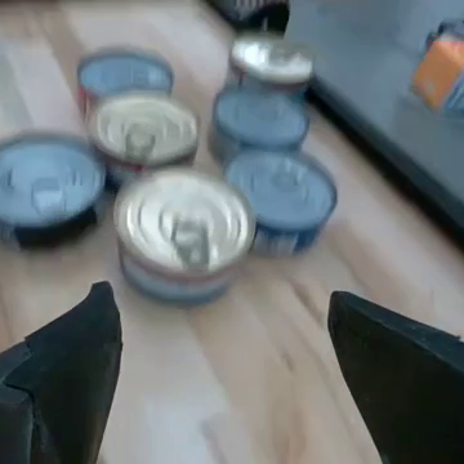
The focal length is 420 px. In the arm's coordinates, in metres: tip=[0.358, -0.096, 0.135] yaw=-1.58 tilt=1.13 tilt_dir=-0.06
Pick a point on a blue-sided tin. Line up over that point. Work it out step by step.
Blue-sided tin: at (38, 174)
Spot straight below the gripper: (180, 458)
Error right in the image ≈ -0.103 m
Error up in the image ≈ 0.157 m
Image right, in the arm's axes = (cos(yaw), sin(yaw)) = (cos(-1.58), sin(-1.58)) = (-0.009, -1.000)
Image up, in the arm's axes = (-sin(yaw), cos(yaw)) = (1.000, -0.009)
Move = error right * image right + error up * image up = -0.103 * (-0.009, -1.000) + 0.157 * (1.000, -0.009) = (0.158, 0.102) m
Goal = tip + move = (0.358, -0.096) + (0.158, 0.102) = (0.516, 0.006) m
Length of the move = sqrt(0.158^2 + 0.102^2) = 0.188 m
Lined up before moving (within 0.02 m)? 0.188 >= 0.02, so no
